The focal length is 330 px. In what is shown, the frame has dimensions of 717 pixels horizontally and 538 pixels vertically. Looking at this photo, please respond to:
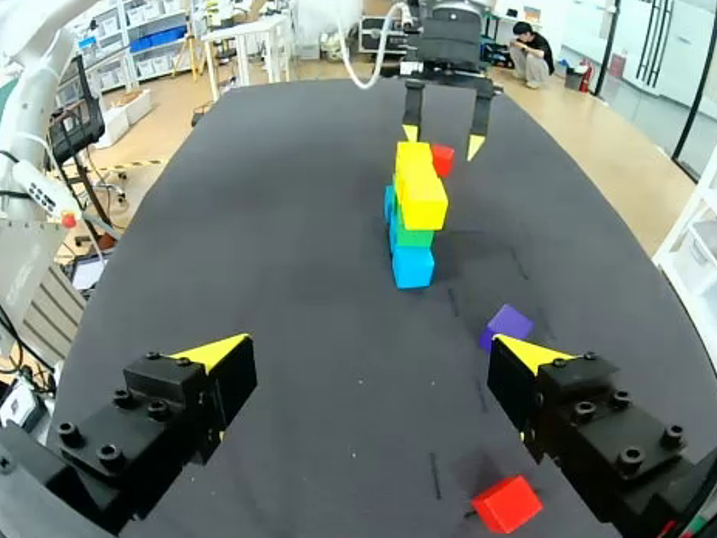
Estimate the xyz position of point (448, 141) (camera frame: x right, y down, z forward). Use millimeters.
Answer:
(142, -199, 472)

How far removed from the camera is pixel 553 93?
2944 mm

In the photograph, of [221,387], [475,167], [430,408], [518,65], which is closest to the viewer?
[221,387]

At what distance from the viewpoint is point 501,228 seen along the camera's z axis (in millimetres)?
344

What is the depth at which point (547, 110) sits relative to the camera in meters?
2.55

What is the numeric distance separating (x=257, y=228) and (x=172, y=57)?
4592 millimetres

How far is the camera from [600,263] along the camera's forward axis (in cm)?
30.3

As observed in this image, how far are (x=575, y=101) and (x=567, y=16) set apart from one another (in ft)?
6.25

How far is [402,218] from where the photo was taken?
0.27 metres

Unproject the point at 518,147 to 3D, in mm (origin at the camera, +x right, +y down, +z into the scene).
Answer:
(264, -196, 467)

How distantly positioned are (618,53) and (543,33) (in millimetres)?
1235

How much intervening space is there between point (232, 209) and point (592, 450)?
0.39m

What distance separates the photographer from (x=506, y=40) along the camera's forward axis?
3274 millimetres

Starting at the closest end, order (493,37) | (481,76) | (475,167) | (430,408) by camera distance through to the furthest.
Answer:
1. (430,408)
2. (481,76)
3. (475,167)
4. (493,37)

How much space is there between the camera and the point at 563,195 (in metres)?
0.39

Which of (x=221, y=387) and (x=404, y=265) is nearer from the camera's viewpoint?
(x=221, y=387)

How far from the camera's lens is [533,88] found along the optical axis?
2999 mm

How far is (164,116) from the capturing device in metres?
2.40

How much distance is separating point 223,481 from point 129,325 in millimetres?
175

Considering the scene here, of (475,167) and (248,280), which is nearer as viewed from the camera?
(248,280)

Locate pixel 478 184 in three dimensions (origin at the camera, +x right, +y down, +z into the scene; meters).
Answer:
(0.157, -0.108, 0.398)

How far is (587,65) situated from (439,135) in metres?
4.73

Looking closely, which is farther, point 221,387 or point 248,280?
point 248,280
